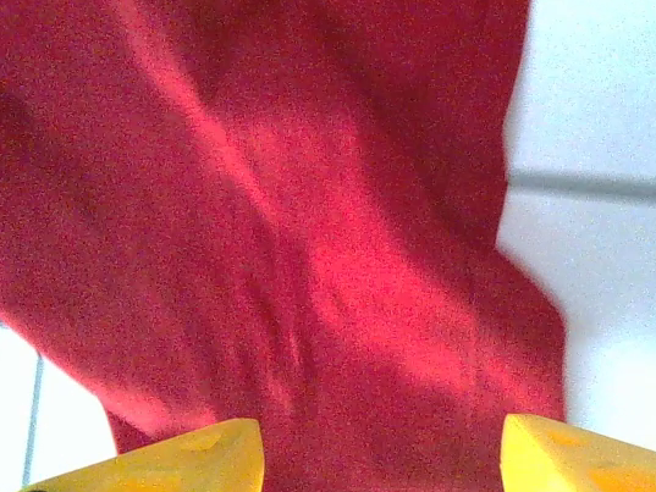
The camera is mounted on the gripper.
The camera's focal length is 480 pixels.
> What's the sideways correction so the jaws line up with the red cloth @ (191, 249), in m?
Approximately 0.074 m left.
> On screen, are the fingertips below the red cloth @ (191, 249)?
Yes.
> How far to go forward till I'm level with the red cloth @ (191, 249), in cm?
Approximately 10.7 cm.
